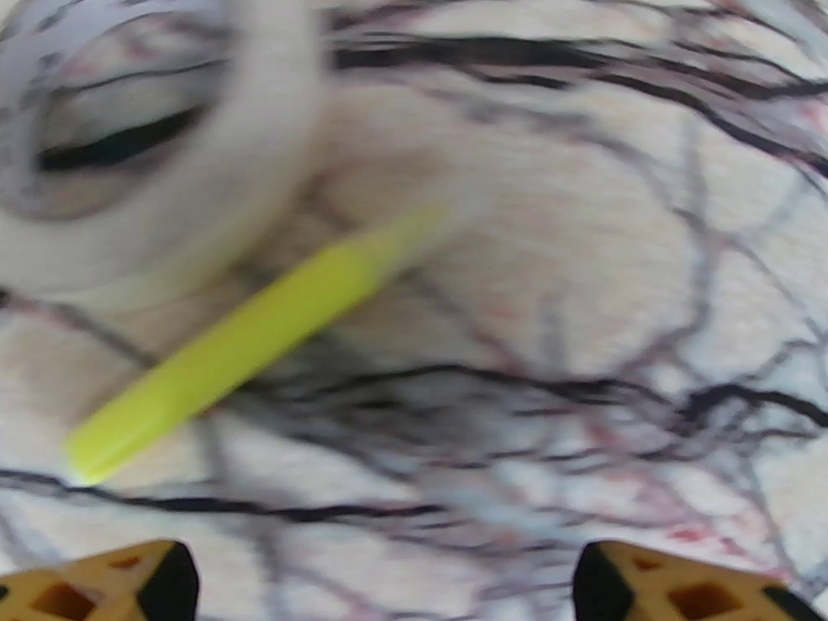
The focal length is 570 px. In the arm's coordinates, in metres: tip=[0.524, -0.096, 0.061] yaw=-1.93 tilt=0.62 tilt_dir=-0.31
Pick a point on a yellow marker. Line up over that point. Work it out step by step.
Yellow marker: at (233, 355)
Going straight down, the gripper lands at: (363, 499)
Offset right in the picture ≈ -0.031 m
Offset up in the picture ≈ 0.037 m
Picture right, in the arm's axes = (cos(yaw), sin(yaw)) = (cos(-1.93), sin(-1.93)) = (-0.352, -0.936)
Picture up, in the arm's axes = (-sin(yaw), cos(yaw)) = (0.936, -0.352)
Move = offset right × picture right + offset up × picture up = -0.031 × (-0.352, -0.936) + 0.037 × (0.936, -0.352) = (0.046, 0.016) m
New position = tip + move = (0.524, -0.096) + (0.046, 0.016) = (0.570, -0.080) m
Length of the move = √(0.046² + 0.016²) = 0.049 m
Lined up before the move (within 0.02 m)? 0.049 ≥ 0.02, so no
